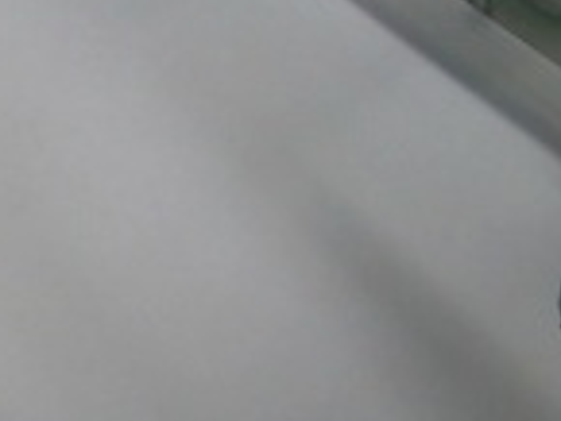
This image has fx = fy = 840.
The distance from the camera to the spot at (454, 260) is 166 mm.
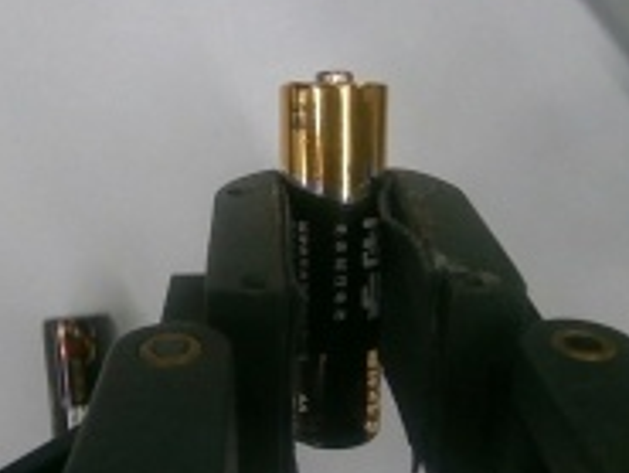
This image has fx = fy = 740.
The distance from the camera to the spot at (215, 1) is 161 mm.
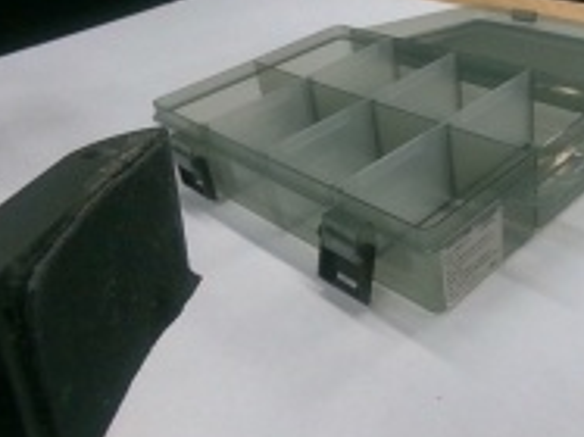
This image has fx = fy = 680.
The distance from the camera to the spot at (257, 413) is 235 mm.
